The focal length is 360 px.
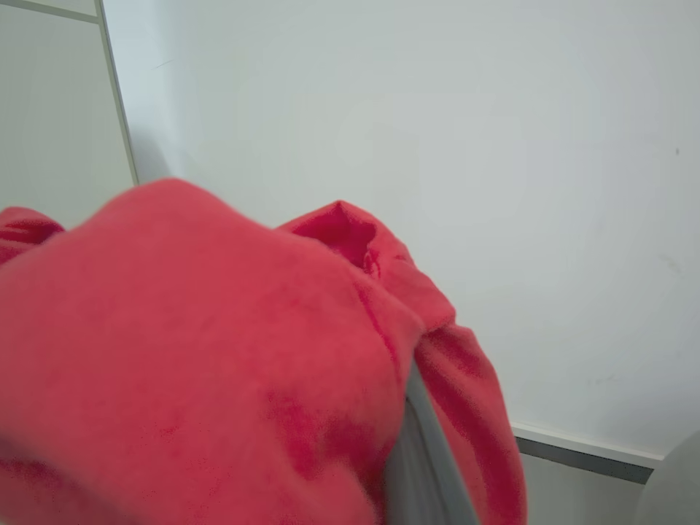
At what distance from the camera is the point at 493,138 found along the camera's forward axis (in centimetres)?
58.8

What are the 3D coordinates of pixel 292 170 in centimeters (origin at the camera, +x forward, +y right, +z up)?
(80.6, -12.5, 20.1)

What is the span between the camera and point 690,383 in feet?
1.751

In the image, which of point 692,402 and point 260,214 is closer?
point 692,402

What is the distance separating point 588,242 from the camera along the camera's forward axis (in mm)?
557

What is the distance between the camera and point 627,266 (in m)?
0.538

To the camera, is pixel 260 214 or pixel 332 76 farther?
pixel 260 214

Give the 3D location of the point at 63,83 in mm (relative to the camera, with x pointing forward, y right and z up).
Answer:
(701, -537, 335)

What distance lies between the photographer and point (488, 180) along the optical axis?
0.609m

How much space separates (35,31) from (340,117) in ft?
1.805

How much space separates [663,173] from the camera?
1.590ft

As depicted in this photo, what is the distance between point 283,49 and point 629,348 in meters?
0.842

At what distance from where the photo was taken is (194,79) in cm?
86.3

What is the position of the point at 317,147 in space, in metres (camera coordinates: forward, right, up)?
(0.758, -0.067, 0.235)

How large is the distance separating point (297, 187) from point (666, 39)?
2.160 ft

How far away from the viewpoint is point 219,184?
928 millimetres

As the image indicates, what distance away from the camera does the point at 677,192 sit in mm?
481

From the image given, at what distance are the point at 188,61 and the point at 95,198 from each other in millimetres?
370

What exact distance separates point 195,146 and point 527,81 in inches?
29.86

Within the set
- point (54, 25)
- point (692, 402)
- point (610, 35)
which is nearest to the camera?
point (610, 35)

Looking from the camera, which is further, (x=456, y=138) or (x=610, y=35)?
(x=456, y=138)

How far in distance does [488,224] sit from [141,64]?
872mm

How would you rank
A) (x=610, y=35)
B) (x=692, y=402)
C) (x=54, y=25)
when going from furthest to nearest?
1. (x=54, y=25)
2. (x=692, y=402)
3. (x=610, y=35)
